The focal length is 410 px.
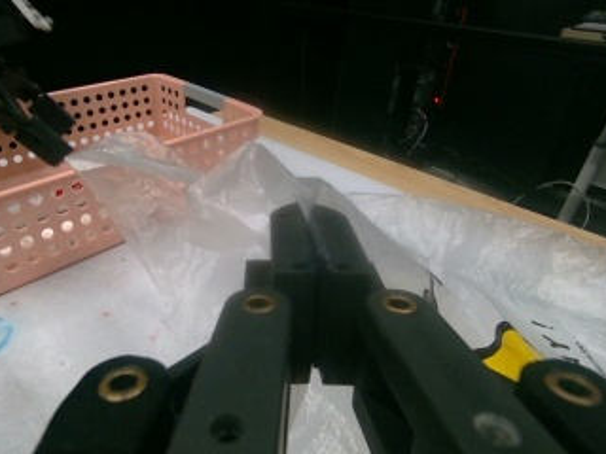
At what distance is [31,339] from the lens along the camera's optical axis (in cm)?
25.8

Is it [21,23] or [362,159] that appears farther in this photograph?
[362,159]

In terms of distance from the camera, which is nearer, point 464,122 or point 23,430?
point 23,430

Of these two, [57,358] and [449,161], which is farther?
[449,161]

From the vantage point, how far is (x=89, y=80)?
100.4 centimetres

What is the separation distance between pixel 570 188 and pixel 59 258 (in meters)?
1.657

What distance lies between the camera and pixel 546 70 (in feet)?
5.031

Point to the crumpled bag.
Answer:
(184,207)

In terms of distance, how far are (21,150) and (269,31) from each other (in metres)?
1.123

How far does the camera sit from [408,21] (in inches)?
41.99

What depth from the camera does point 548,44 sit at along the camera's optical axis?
89.3 centimetres

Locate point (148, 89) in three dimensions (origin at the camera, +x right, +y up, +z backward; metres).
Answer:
(-0.197, 0.175, -0.509)

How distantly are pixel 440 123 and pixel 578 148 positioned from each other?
0.621 m

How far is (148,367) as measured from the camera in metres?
0.057

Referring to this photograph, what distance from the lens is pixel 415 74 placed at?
1827 mm

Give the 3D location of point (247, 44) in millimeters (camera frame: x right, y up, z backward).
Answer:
(-189, 611, -1361)

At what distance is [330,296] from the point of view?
0.076 m

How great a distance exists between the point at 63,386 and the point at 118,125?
35.6 cm
